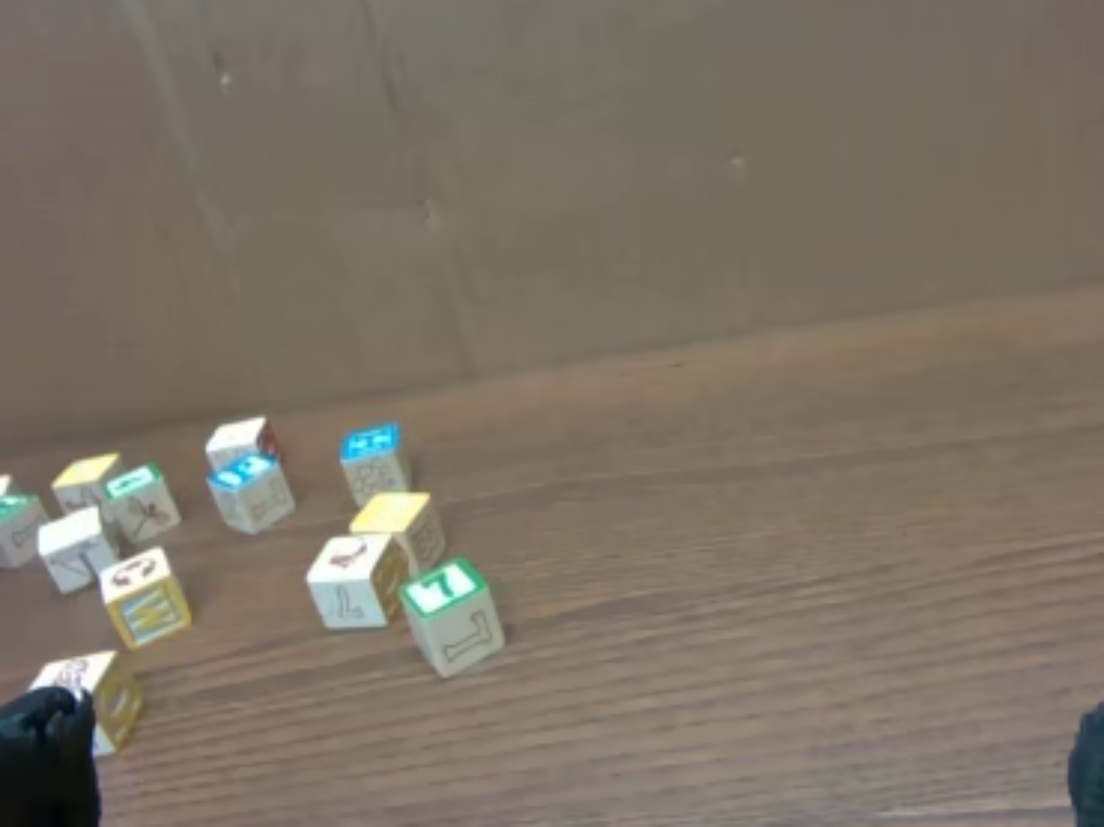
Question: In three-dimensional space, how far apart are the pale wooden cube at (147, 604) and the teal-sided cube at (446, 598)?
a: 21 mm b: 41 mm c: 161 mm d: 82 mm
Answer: c

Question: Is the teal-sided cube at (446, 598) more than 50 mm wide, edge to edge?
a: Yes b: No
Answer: b

